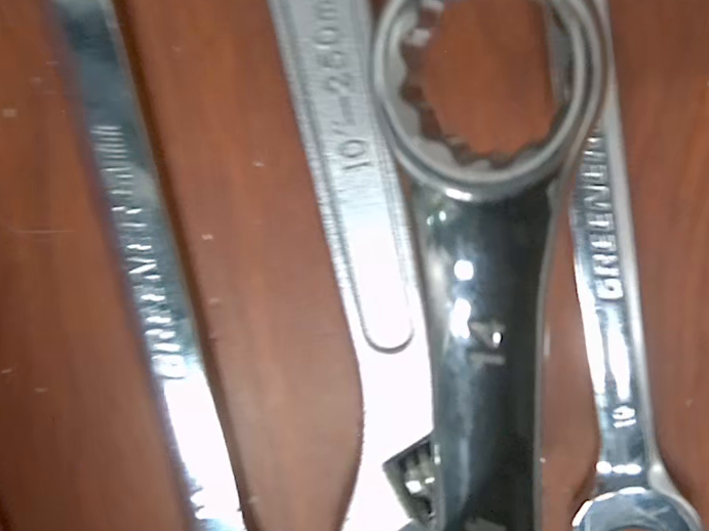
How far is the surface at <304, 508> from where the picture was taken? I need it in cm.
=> approx. 21.2 cm
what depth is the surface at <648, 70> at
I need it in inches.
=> approx. 6.4 in
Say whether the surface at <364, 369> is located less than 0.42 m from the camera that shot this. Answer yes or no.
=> yes
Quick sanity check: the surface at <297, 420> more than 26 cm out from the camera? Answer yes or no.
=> no
